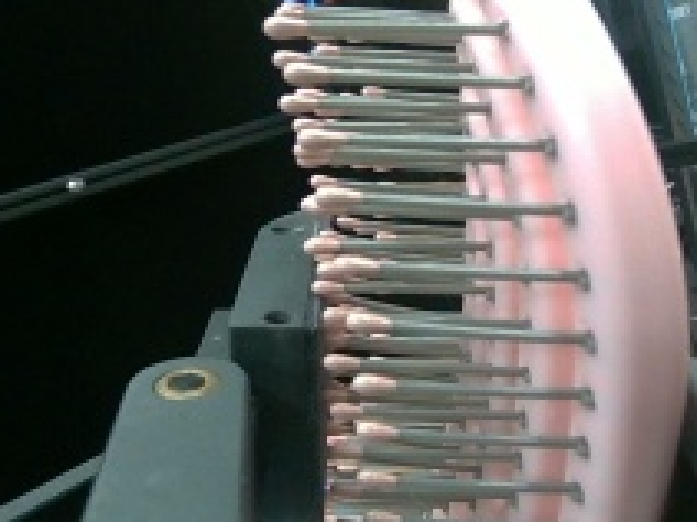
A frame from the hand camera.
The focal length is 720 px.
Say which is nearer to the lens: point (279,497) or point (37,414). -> point (279,497)
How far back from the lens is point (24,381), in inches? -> roughly 46.8 in
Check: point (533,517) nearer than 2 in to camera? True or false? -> false
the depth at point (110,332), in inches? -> roughly 48.9 in
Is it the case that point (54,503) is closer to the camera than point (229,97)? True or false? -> true
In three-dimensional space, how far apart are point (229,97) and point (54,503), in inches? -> roughly 50.7 in
